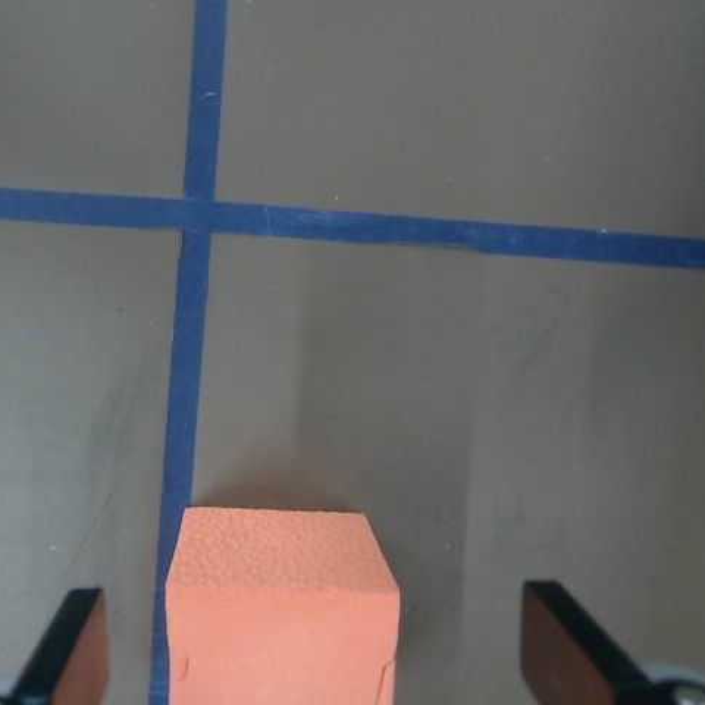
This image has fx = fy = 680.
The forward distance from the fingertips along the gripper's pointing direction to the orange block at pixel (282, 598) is 1 centimeter.
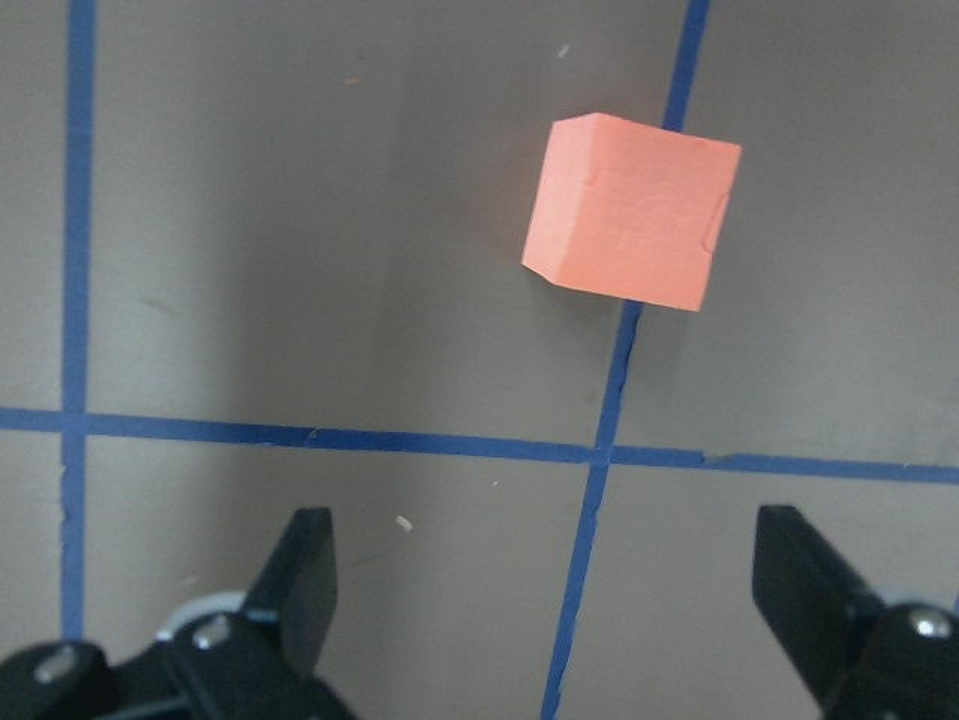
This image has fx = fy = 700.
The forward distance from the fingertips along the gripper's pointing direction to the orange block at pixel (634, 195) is 12 centimeters.
